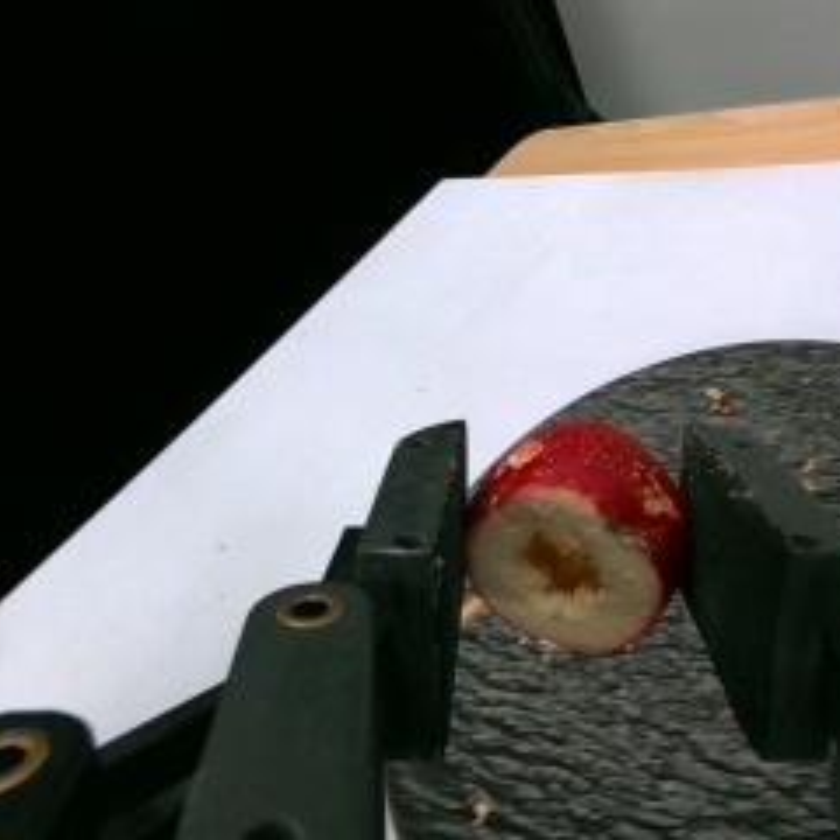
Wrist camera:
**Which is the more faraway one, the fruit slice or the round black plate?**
The round black plate

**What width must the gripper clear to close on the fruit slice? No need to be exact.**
3 cm

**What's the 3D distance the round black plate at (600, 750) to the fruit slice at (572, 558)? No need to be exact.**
14 cm

